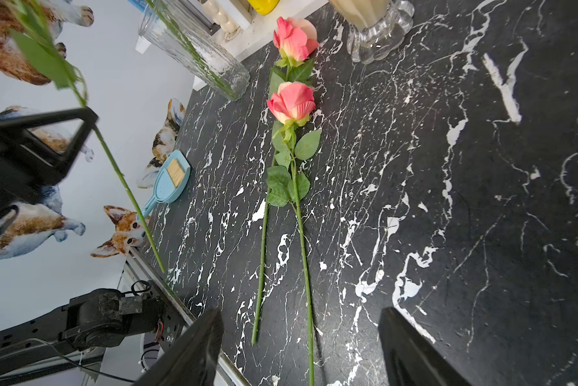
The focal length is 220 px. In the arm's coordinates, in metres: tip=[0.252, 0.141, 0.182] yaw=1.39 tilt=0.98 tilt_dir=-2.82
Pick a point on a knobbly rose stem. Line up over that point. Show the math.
Knobbly rose stem: at (262, 270)
Spot straight below the gripper: (397, 296)
Gap right in the picture ≈ -0.197 m
Gap up in the picture ≈ 0.027 m
Picture right, in the arm's axes = (cos(yaw), sin(yaw)) = (cos(1.39), sin(1.39)) = (0.180, 0.984)
Picture up, in the arm's axes = (-sin(yaw), cos(yaw)) = (-0.984, 0.180)
Move = gap right × picture right + gap up × picture up = -0.197 × (0.180, 0.984) + 0.027 × (-0.984, 0.180) = (-0.062, -0.189) m
New position = tip + move = (0.252, 0.141) + (-0.062, -0.189) = (0.190, -0.048) m
Distance to move = √((-0.062)² + (-0.189)²) = 0.199 m
Lined up already (within 0.02 m)? 0.199 ≥ 0.02, so no
